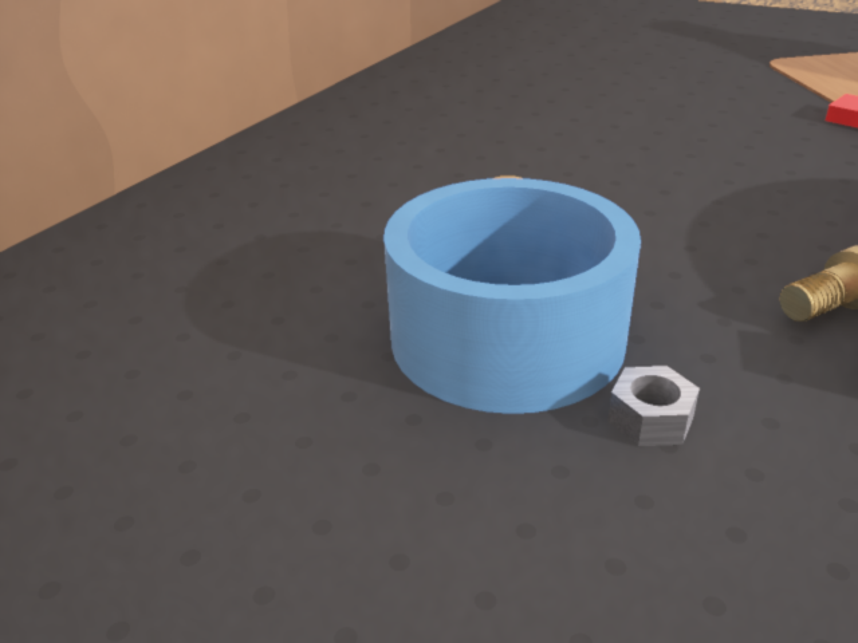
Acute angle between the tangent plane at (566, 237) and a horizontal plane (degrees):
90
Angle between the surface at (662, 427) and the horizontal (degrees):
90
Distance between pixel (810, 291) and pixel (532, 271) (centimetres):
11
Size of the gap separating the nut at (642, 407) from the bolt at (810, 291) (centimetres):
7
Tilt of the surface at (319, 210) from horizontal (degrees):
0
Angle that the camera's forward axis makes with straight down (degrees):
56
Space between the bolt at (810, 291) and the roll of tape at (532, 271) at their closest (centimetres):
6
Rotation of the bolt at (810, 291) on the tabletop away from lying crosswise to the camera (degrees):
29
